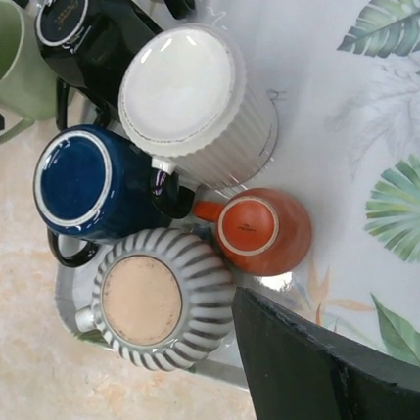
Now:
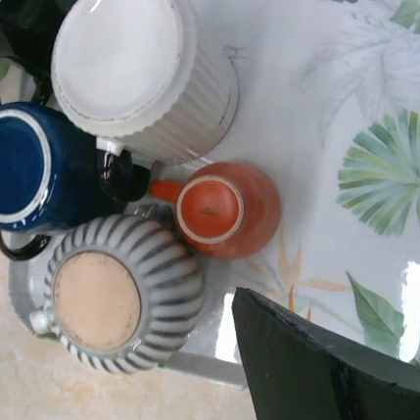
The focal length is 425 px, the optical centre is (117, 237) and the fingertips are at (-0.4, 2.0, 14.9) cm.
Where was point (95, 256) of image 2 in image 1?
[144, 259]
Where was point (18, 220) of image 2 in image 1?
[75, 226]
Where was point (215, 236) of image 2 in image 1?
[251, 249]
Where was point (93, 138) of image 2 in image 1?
[149, 158]
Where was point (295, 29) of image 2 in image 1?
[331, 78]
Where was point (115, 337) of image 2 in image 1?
[155, 332]
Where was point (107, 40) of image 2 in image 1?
[169, 76]
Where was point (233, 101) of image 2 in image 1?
[273, 136]
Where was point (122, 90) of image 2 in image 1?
[180, 117]
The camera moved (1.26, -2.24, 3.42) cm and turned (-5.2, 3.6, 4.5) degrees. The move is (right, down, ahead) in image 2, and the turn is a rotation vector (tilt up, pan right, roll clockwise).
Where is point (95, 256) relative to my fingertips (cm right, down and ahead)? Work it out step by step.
In image 1: (144, 259)
Lens distortion: small
Without the rotation = (144, 259) rotated by (5.2, -3.6, -4.5) degrees = (117, 219)
Parallax in y = 219 - 256 = -37 px
Pixels from centre = 219 - 237 = -18 px
Depth = (focal length * move down - pixels from centre * move ahead) / parallax = (425 * (-2.24) - (-18) * 3.42) / (-37) = (-952 - (-61.56)) / (-37) = -890.44 / (-37) = 24.1 cm
Right of the camera = (x - centre x) * depth / focal length = (95 - 117) * 24.1 / 425 = -1.2 cm
Down from the camera = (y - centre y) * depth / focal length = (256 - 237) * 24.1 / 425 = 1.1 cm
From the fingertips = (right, down, depth) - fingertips = (-1.2, 1.1, 24.1) - (-0.4, 2.0, 14.9) = (-0.8, -0.9, 9.2) cm
Between the fingers? no
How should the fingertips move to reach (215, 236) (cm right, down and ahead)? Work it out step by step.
In image 1: (251, 249)
Lens distortion: small
Without the rotation = (251, 249) rotated by (5.2, -3.6, -4.5) degrees = (222, 201)
Parallax in y = 201 - 236 = -35 px
Pixels from centre = 201 - 237 = -36 px
Depth = (focal length * move down - pixels from centre * move ahead) / parallax = (425 * (-2.24) - (-36) * 3.42) / (-35) = (-952 - (-123.12)) / (-35) = -828.88 / (-35) = 23.7 cm
Right of the camera = (x - centre x) * depth / focal length = (215 - 117) * 23.7 / 425 = 5.5 cm
Down from the camera = (y - centre y) * depth / focal length = (236 - 237) * 23.7 / 425 = -0.1 cm
From the fingertips = (right, down, depth) - fingertips = (5.5, -0.1, 23.7) - (-0.4, 2.0, 14.9) = (5.9, -2.1, 8.8) cm
Between the fingers? no
